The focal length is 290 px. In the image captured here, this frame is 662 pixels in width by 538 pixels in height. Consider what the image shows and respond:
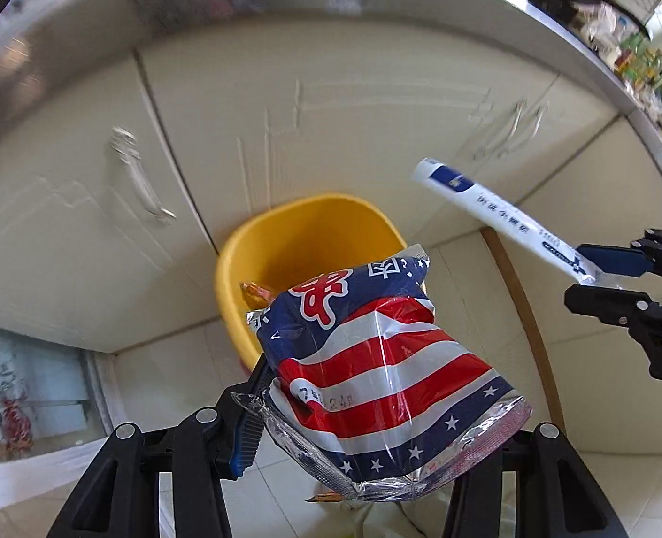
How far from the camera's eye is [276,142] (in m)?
0.235

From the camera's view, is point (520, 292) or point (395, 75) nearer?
point (395, 75)

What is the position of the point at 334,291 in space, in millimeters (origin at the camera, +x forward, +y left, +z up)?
(95, -1, -7)

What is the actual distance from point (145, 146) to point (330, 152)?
0.579ft

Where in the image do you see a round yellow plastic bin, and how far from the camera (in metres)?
(292, 240), 0.405 metres

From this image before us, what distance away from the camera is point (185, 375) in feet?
2.190

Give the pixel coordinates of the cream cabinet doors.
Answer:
(348, 118)

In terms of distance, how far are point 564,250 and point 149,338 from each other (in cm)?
81.9

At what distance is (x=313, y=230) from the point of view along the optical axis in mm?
402

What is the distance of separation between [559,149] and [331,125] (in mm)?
556

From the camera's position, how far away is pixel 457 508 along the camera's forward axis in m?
0.042

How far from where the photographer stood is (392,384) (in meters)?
0.073

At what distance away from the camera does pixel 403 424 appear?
6.6 centimetres

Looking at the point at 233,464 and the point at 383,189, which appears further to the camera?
the point at 383,189

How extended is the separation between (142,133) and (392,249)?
297mm

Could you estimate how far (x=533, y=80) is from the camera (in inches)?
8.50

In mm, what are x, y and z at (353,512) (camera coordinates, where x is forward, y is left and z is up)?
(529, -52, -609)

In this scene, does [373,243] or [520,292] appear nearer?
[373,243]

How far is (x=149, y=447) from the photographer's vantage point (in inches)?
2.54
